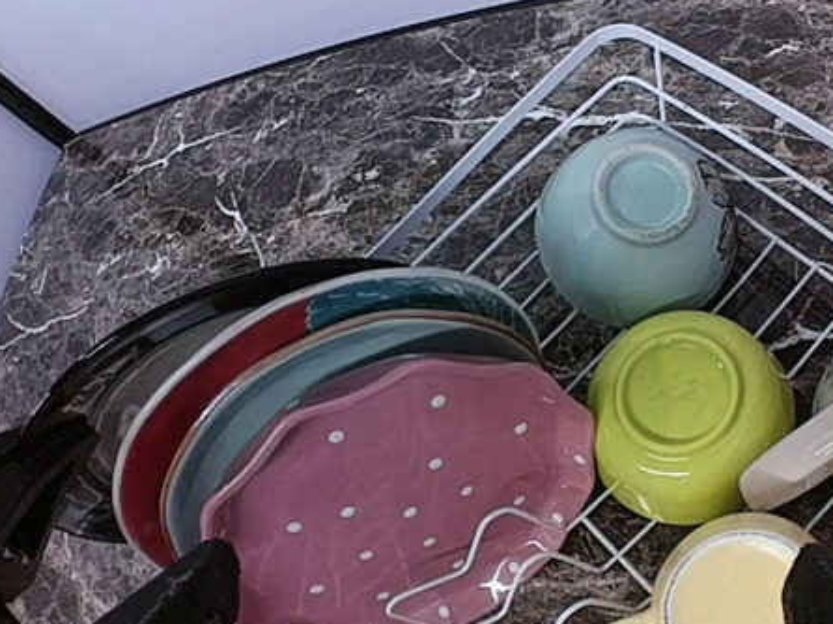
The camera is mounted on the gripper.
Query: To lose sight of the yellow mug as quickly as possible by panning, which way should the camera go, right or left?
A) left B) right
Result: A
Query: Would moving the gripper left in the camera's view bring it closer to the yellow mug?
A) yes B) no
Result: B
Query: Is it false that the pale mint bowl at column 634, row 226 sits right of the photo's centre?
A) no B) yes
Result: A
